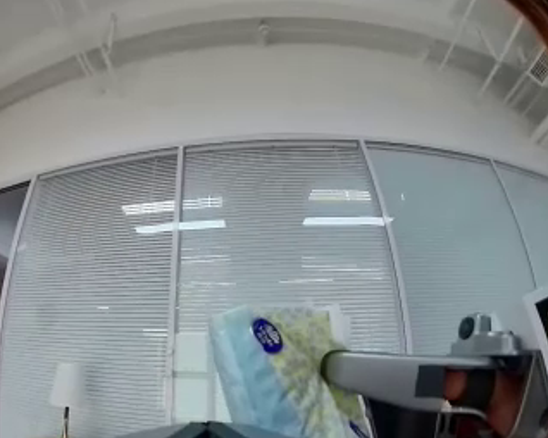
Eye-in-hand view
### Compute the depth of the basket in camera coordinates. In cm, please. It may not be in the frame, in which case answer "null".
null

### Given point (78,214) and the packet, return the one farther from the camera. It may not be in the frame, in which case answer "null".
point (78,214)

